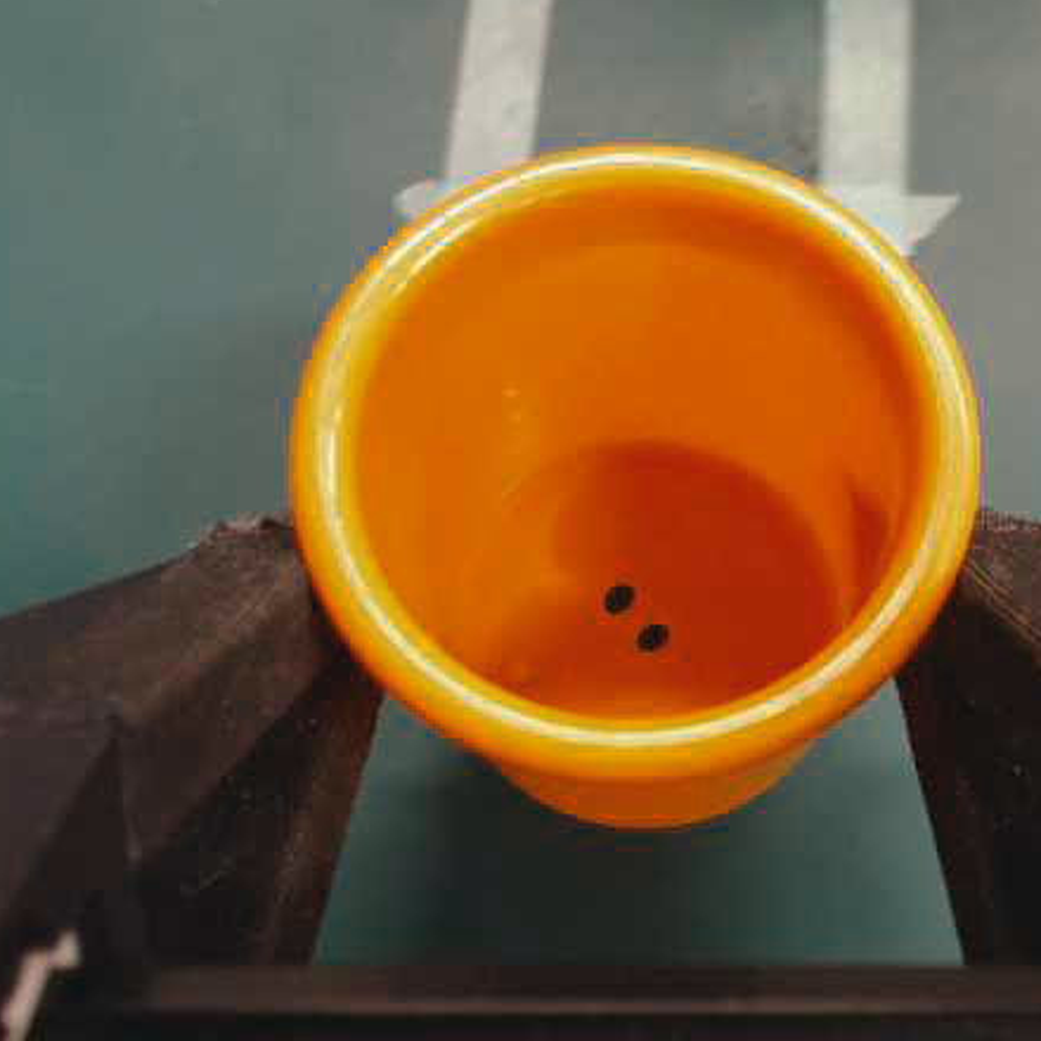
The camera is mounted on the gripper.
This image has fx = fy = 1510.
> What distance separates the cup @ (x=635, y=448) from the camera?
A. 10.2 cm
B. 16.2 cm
B
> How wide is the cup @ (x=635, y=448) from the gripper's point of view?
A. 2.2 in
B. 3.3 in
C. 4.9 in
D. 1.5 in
A
